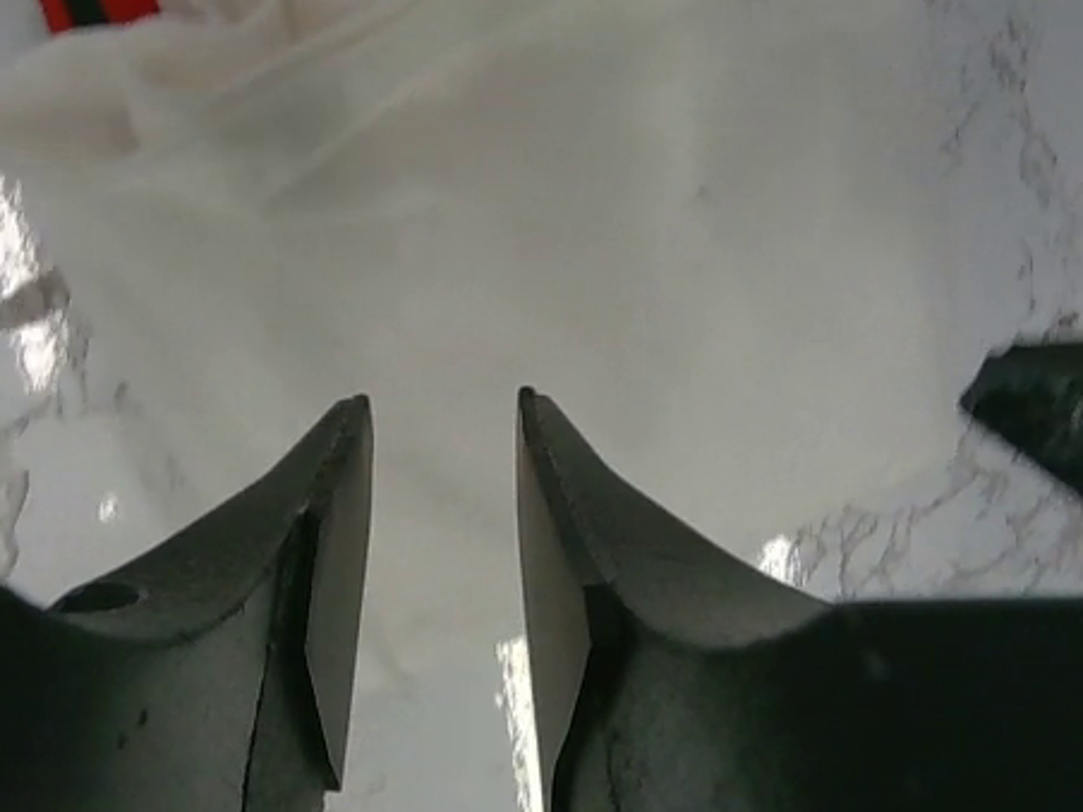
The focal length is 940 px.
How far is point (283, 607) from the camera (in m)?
0.08
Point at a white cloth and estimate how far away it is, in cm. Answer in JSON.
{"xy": [557, 108], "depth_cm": 19.0}
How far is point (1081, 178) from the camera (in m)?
0.26
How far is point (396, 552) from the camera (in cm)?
23.1
